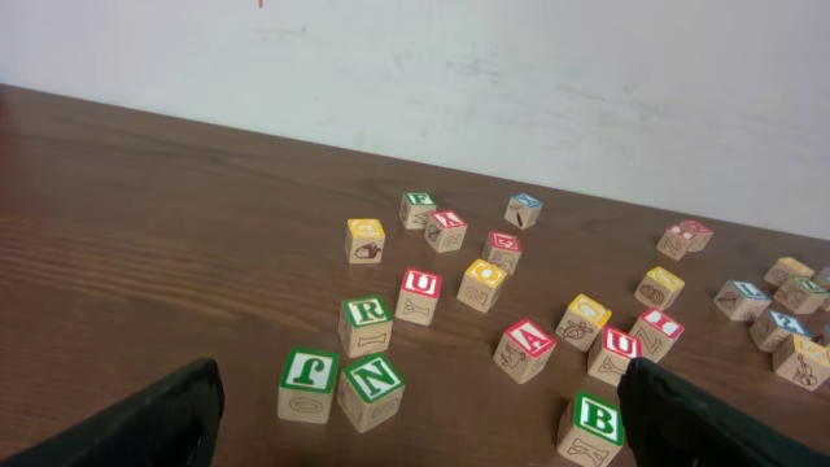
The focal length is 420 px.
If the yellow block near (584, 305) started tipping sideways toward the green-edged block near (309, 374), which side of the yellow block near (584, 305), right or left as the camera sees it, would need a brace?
Left
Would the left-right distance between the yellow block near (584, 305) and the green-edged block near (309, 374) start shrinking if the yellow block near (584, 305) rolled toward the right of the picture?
No
